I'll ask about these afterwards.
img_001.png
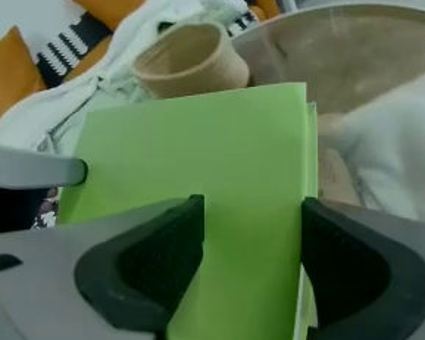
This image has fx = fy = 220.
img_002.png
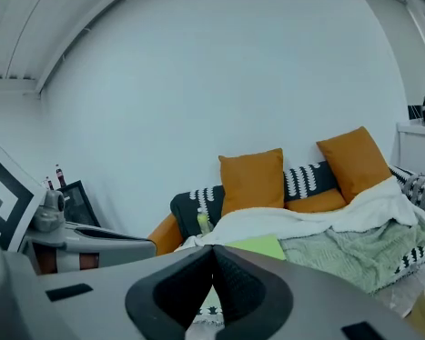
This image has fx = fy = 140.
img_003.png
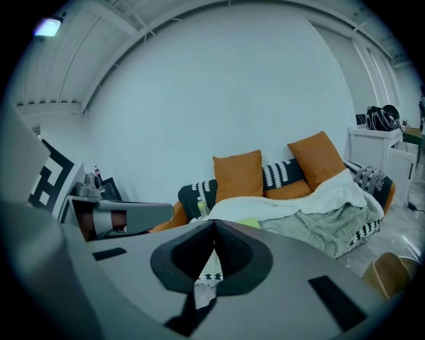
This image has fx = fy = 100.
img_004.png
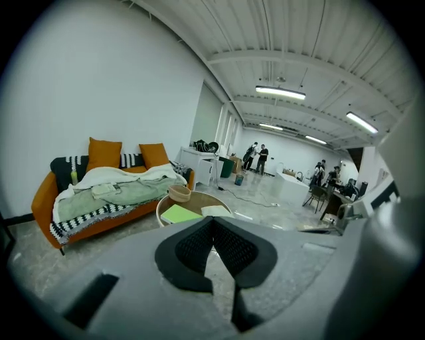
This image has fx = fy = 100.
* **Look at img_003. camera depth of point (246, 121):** 73.9 cm.
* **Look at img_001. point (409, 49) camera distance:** 21.2 cm.
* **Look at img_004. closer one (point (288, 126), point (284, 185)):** Point (284, 185).
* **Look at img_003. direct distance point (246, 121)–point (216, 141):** 30.4 cm.
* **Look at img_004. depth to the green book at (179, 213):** 62.9 cm.
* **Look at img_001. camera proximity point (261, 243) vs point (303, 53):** Point (261, 243).
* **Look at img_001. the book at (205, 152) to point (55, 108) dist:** 86.2 cm.
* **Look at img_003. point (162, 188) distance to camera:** 107.8 cm.
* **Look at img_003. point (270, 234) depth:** 6.7 cm.
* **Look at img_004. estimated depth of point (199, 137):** 270.1 cm.
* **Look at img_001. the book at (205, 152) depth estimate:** 13.6 cm.
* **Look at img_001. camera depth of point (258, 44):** 36.8 cm.
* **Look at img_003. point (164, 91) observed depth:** 77.4 cm.
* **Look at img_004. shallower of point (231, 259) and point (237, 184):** Point (231, 259).
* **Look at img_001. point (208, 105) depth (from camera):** 13.9 cm.
